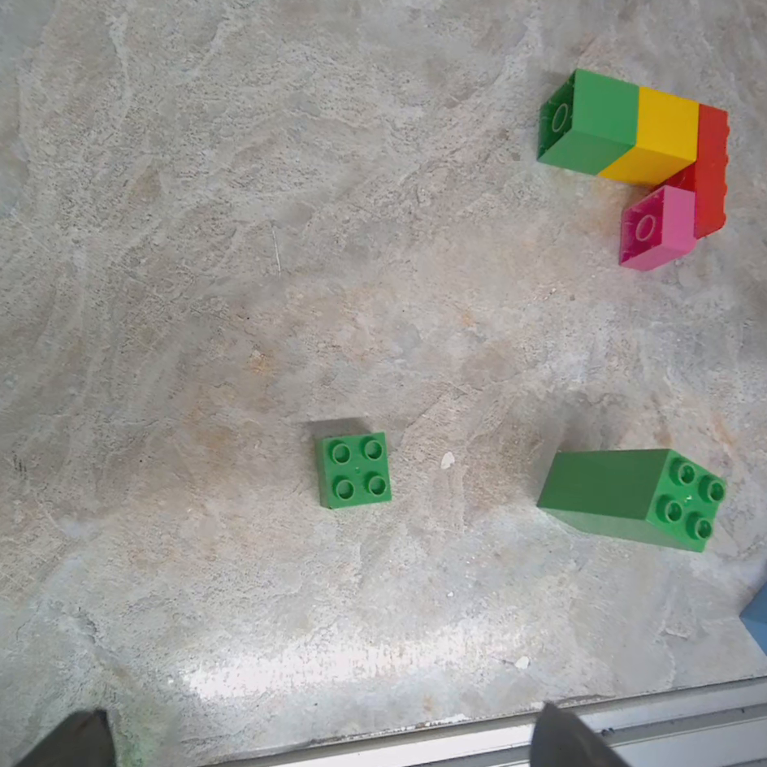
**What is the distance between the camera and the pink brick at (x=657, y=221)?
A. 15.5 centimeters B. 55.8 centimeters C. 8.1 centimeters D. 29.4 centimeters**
D

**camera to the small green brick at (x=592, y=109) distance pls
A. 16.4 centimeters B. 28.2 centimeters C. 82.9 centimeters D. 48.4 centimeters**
B

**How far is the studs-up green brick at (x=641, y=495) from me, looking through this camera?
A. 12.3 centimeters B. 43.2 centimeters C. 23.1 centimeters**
C

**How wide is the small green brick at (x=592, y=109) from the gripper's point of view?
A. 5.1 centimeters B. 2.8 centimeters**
A

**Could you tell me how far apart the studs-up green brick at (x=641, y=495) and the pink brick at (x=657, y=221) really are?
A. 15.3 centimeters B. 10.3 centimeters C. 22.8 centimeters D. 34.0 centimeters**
A

